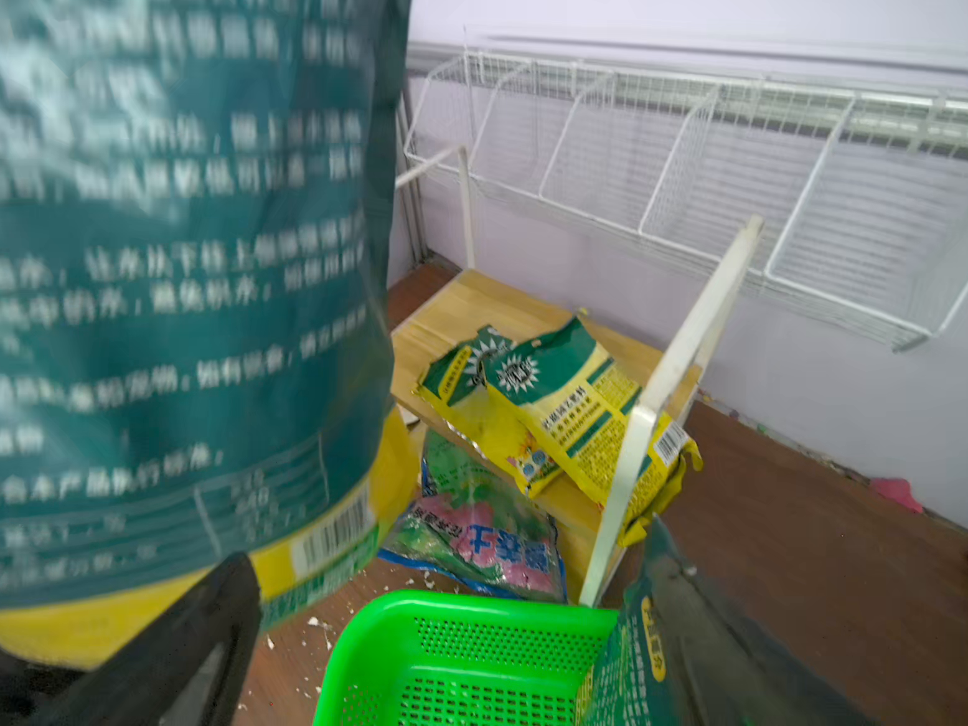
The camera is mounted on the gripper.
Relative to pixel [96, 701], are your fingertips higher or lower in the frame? higher
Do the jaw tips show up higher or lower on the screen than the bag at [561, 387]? lower
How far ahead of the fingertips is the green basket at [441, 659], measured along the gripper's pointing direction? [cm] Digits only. 19
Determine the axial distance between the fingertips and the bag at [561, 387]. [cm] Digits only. 22
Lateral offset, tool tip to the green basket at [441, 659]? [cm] 1 to the left
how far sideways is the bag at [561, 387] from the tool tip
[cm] 8 to the right
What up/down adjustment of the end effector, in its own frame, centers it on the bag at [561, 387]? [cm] 9 down
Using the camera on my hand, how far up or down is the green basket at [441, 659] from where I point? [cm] 38 down
